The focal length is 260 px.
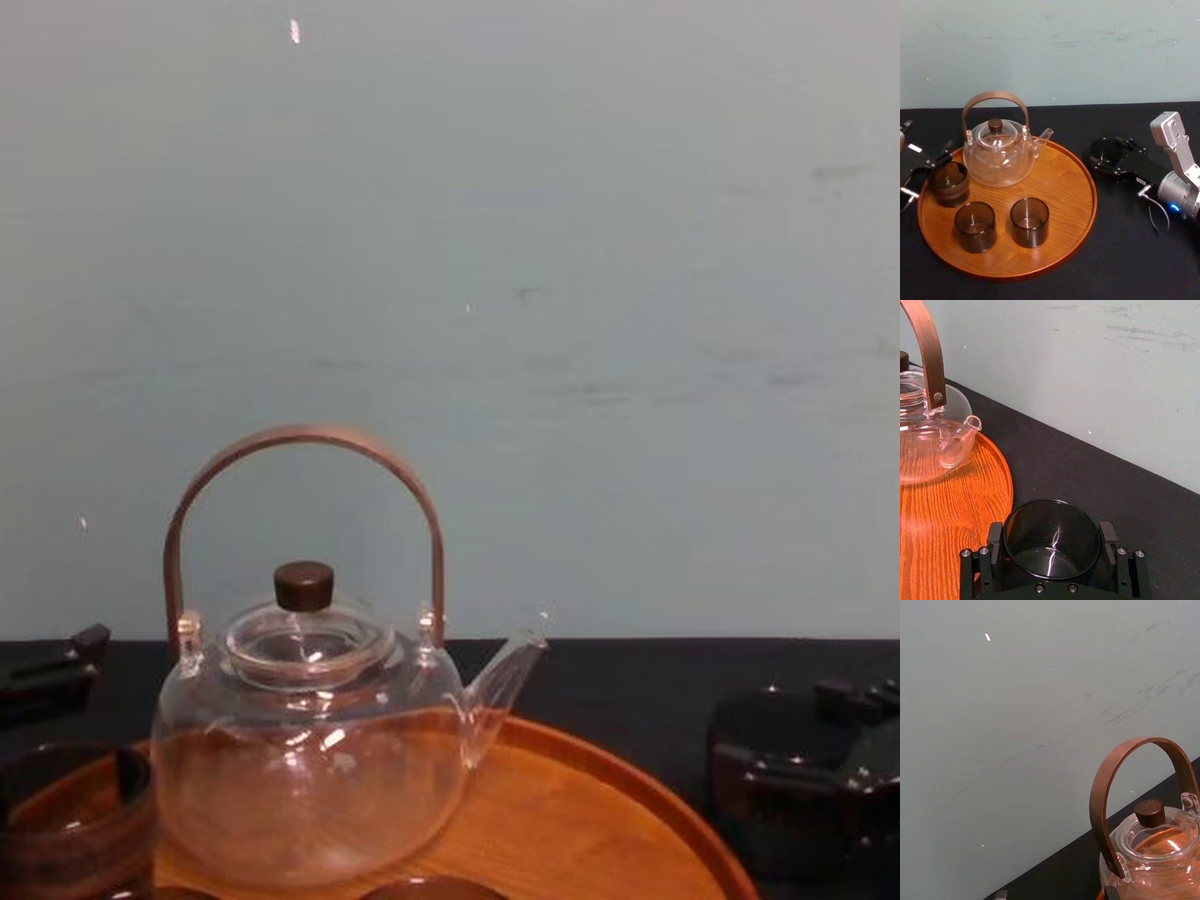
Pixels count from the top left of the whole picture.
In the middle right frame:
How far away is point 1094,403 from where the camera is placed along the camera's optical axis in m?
0.375

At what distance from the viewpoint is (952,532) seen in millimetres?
229

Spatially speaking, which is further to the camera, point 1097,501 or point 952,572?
point 1097,501

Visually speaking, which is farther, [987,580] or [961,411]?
[961,411]

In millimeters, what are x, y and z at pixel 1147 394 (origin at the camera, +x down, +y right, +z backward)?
(-70, 123, -326)

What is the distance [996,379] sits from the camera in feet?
1.557

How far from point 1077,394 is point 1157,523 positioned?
0.210m

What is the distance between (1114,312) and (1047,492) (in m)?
0.231

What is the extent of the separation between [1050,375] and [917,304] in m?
0.222

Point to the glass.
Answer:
(1053, 548)

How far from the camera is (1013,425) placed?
16.65 inches

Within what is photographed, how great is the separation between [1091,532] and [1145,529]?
0.113m

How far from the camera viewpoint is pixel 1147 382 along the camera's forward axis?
32.1 centimetres

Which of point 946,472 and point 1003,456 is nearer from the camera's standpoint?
point 946,472

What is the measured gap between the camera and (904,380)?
0.833 ft

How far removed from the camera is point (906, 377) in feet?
0.843

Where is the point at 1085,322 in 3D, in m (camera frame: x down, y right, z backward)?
(-0.166, 0.047, -0.338)

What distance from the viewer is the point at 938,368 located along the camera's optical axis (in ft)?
0.744
